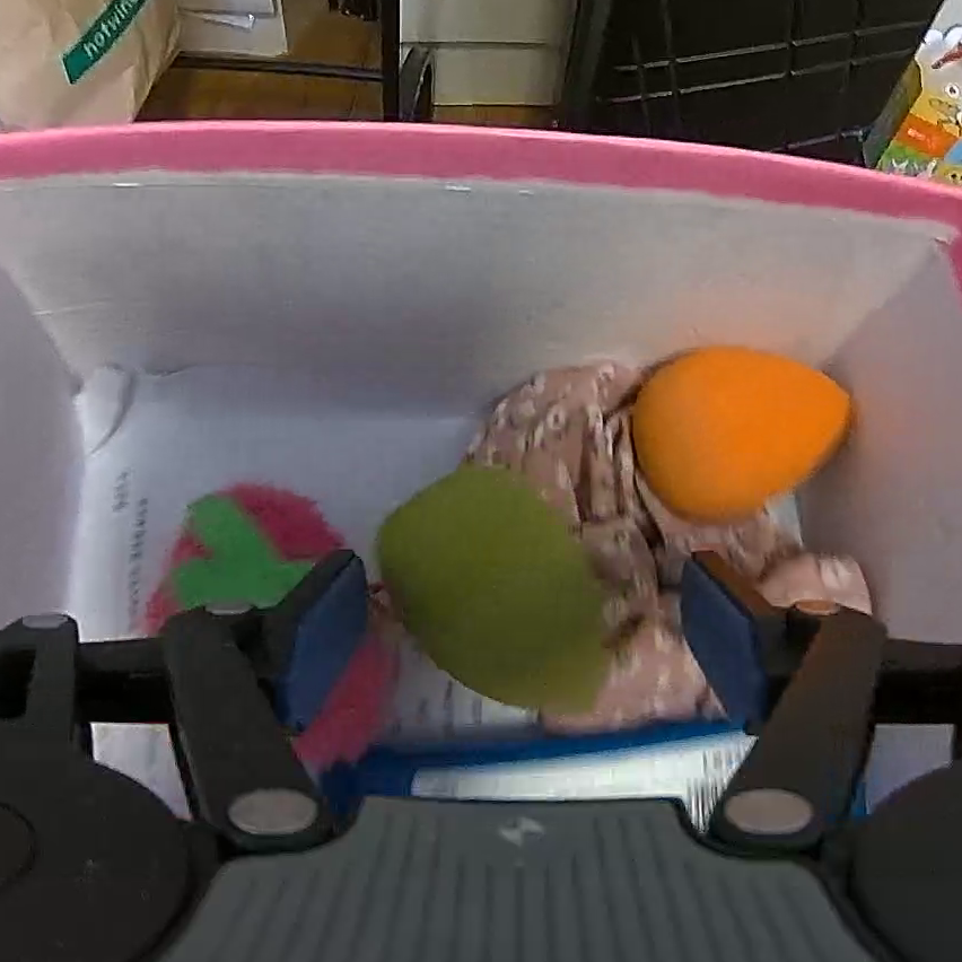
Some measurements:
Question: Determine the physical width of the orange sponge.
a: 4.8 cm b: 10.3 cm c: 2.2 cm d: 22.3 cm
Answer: a: 4.8 cm

